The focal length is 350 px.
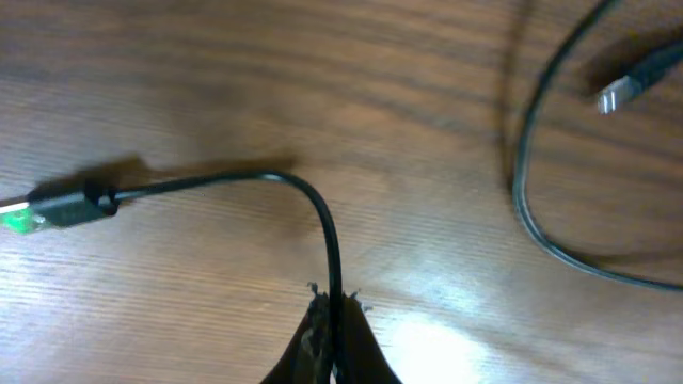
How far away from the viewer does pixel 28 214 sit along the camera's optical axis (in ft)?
0.333

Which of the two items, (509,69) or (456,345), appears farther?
(456,345)

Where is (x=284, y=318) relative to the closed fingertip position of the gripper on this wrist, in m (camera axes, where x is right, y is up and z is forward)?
(-0.020, -0.011, 0.028)

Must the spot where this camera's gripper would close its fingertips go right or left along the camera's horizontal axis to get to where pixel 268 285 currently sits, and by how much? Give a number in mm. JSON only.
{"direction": "left", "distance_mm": 24}

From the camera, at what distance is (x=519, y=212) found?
119mm

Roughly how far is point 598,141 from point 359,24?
8.8cm

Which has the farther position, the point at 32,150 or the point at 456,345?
the point at 456,345

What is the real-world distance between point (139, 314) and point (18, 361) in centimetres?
4.5

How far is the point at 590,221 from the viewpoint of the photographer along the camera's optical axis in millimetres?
123

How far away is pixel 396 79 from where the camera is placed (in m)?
0.104

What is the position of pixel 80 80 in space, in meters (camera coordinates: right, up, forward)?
(-0.074, 0.032, 0.096)

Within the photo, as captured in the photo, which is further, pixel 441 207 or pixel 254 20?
pixel 441 207

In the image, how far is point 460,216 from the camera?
11.8cm

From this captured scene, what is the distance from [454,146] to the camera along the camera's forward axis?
11.1 centimetres

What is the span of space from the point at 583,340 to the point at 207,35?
0.573 ft

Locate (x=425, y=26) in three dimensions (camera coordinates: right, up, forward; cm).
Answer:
(2.4, 4.8, 10.0)

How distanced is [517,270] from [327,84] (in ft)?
0.309

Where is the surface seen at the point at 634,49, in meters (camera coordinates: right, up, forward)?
(0.091, 0.045, 0.107)

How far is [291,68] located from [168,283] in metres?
0.081

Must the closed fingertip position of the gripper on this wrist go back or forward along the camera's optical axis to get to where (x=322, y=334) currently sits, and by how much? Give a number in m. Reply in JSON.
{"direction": "back", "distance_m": 0.024}

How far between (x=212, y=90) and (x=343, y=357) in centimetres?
8.0

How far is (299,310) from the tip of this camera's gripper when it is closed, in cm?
3.2

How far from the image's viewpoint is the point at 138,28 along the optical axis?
0.094 meters

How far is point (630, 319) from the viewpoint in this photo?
0.448 feet

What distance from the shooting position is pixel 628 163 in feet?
0.386
